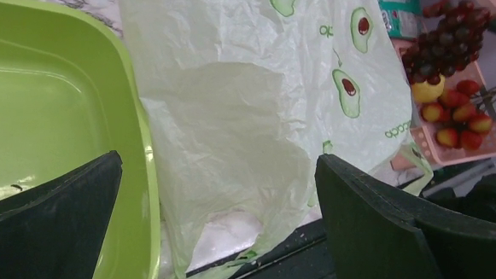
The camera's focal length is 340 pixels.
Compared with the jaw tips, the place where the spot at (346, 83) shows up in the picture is higher.
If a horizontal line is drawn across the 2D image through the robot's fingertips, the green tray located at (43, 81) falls above it.
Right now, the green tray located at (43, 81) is 267 mm from the gripper tips.
